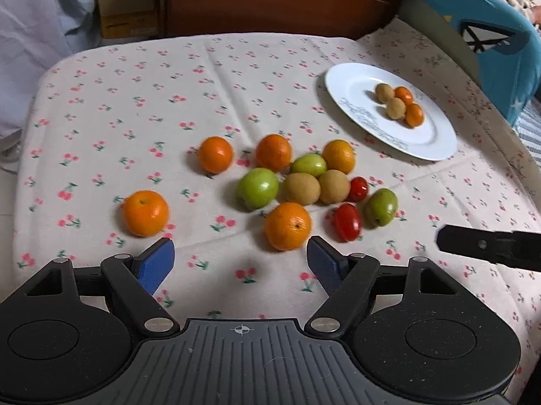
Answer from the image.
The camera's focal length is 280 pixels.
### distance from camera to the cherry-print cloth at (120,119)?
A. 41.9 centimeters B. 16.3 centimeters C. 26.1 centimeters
C.

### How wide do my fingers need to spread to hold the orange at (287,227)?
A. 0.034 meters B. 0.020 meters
A.

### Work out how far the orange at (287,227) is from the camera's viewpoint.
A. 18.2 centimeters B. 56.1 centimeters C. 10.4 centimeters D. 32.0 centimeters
A.

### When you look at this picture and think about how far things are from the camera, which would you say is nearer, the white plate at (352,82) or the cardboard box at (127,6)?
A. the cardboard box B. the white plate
B.

